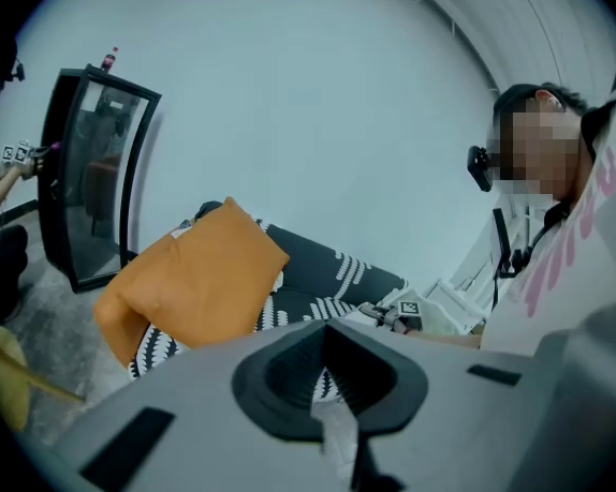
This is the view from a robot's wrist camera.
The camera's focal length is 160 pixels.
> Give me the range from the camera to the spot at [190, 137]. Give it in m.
approx. 0.563 metres
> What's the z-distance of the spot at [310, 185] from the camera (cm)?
approx. 77.0 centimetres
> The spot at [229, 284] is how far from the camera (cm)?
approx. 38.3 centimetres
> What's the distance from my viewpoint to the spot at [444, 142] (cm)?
approx. 74.2 centimetres
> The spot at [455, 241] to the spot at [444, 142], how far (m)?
approx. 0.862 metres
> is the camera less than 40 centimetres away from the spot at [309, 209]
no
